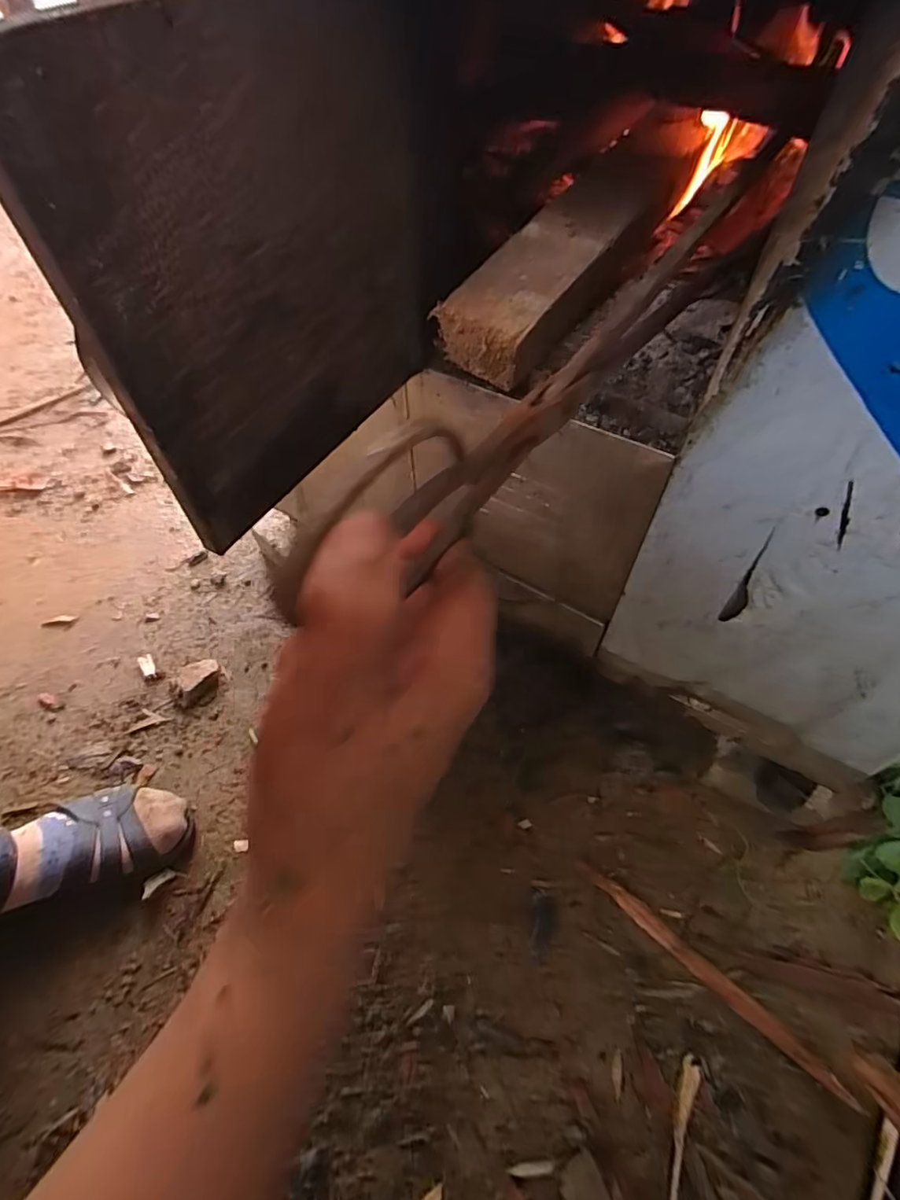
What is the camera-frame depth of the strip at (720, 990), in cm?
47.9
